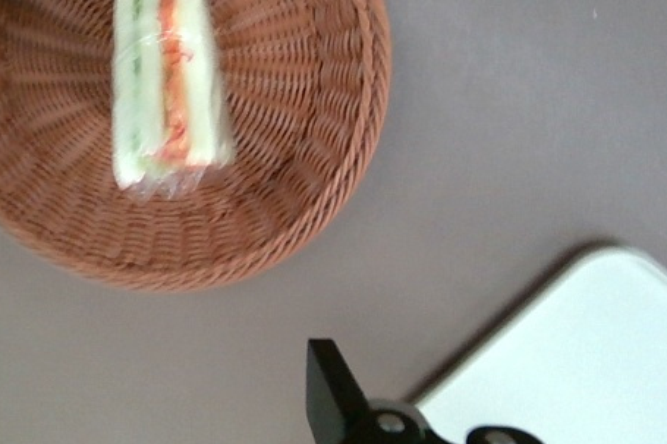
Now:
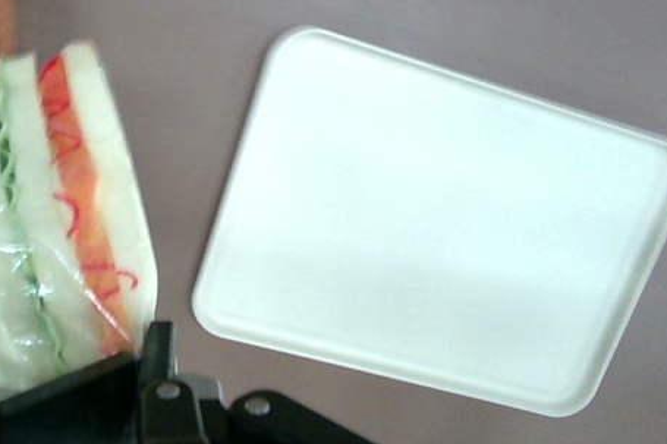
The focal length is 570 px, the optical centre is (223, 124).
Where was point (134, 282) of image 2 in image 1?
moved
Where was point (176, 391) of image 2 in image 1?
on the gripper
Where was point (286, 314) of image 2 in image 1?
out of view
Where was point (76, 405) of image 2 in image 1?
on the gripper
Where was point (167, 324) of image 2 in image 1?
on the gripper
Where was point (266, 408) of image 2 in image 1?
on the gripper
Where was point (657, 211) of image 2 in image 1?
out of view
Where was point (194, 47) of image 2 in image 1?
[502, 221]
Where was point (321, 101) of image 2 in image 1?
[605, 319]
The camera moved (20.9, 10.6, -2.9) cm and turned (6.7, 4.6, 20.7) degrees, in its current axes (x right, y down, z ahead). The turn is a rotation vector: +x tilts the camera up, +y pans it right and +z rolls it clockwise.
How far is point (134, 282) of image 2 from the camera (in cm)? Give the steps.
Match in image 1: it moved, so can't triangulate
Estimated depth ≈ 14.5 cm
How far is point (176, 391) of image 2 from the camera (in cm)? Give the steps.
Match in image 1: it moves with the camera, so can't triangulate
Estimated depth ≈ 11.0 cm
